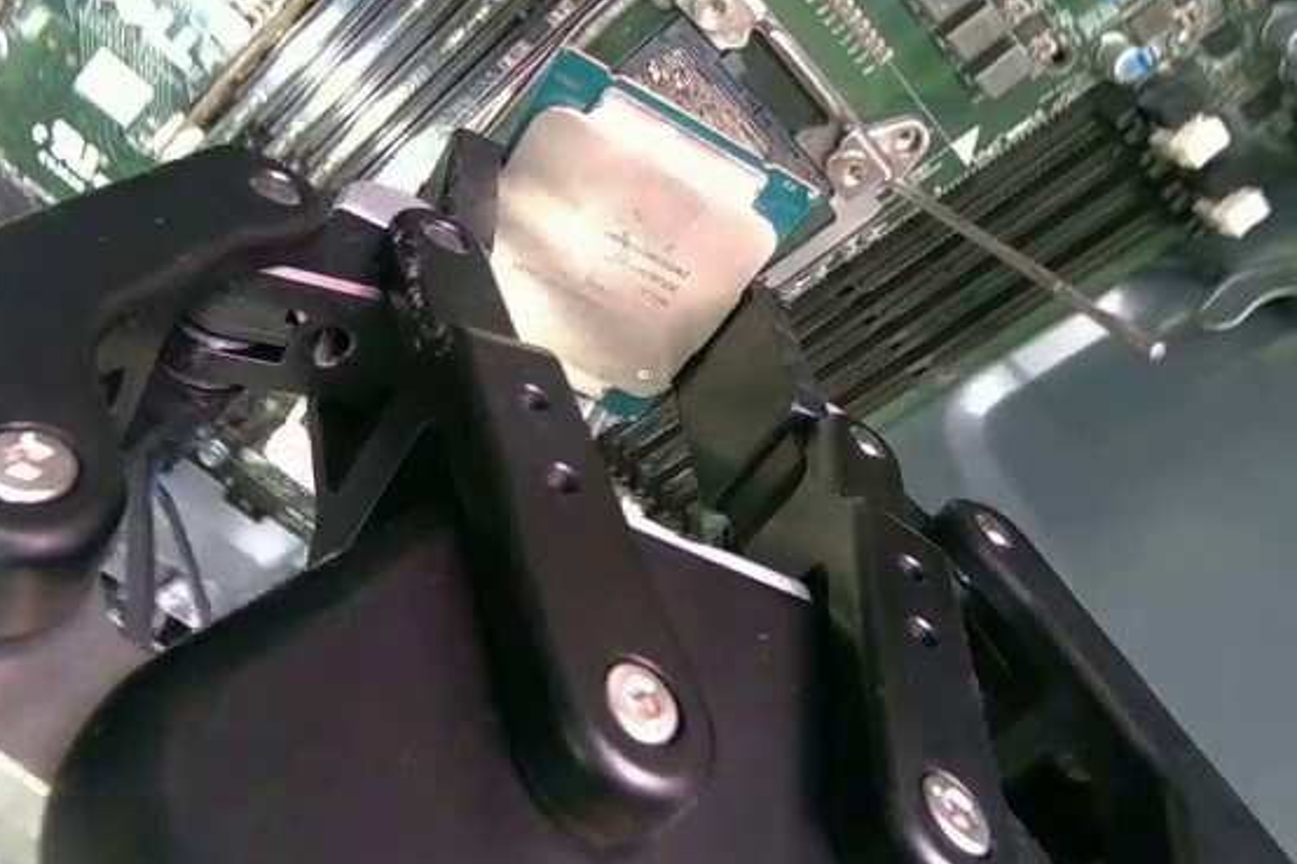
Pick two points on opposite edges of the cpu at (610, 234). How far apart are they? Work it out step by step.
True size ≈ 4.3 cm
Edges: (502, 168), (732, 309)
Apparent size = √((732 - 502)² + (309 - 168)²) = 270 px
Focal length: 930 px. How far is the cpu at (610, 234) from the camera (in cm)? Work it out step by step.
Depth = focal length × true size / apparent size = 930 × 4.3 / 270 = 14.8 cm
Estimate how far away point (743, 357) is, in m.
0.142
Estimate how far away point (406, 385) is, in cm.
9.6
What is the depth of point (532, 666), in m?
0.062
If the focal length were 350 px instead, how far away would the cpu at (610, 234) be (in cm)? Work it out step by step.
Depth = focal length × true size / apparent size = 350 × 4.3 / 270 = 5.6 cm
